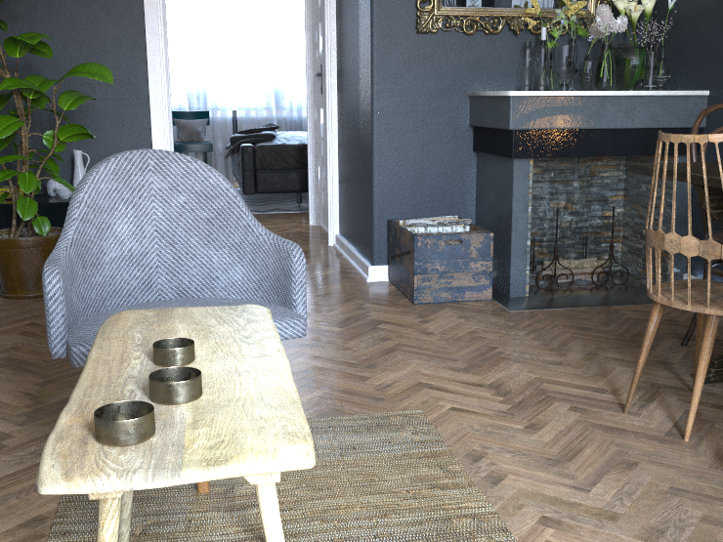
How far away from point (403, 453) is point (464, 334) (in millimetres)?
1240

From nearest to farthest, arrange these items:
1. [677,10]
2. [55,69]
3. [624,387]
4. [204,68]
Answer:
[624,387], [677,10], [55,69], [204,68]

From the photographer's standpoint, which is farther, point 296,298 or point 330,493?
point 296,298

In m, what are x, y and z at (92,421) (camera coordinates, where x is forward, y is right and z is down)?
(1.11, -0.34, 0.19)

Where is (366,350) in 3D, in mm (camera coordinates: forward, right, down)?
(3310, 21, 303)

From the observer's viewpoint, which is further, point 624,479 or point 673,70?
point 673,70

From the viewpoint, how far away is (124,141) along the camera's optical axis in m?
5.30

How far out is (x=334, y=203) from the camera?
5571mm

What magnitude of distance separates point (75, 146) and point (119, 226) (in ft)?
10.5

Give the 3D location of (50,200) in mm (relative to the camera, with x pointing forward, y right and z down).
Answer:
(4864, -1727, -390)

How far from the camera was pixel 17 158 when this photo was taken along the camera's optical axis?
3.96 meters

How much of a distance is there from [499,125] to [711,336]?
1911 mm

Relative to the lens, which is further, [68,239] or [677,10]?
[677,10]

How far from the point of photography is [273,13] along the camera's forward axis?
31.7 feet

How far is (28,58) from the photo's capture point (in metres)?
5.11

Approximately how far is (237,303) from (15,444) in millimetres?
769

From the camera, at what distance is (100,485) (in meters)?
0.95

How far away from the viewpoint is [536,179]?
15.1ft

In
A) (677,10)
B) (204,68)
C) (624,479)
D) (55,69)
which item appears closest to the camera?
(624,479)

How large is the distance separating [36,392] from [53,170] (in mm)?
1823

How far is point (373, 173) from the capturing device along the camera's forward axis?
446 centimetres

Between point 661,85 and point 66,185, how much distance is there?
2.96 metres

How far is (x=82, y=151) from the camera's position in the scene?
17.3ft
